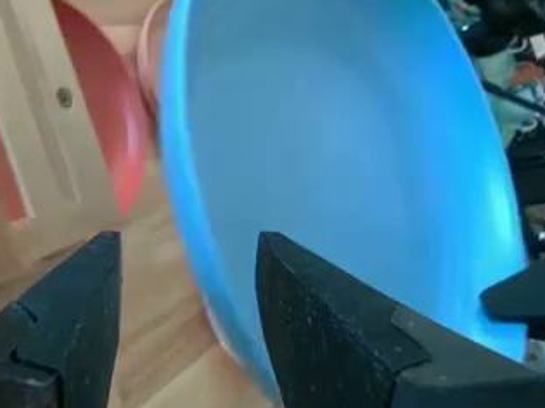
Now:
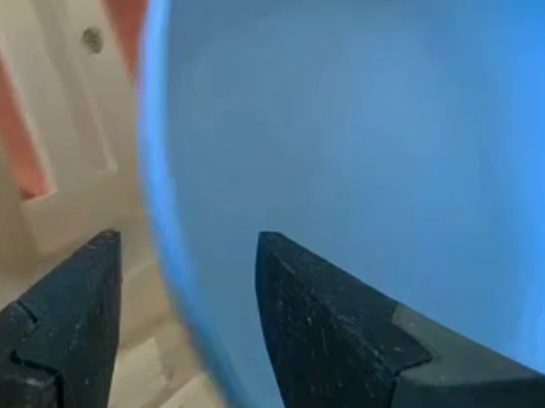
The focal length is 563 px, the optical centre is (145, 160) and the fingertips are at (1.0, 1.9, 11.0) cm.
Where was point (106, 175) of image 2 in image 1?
[73, 207]
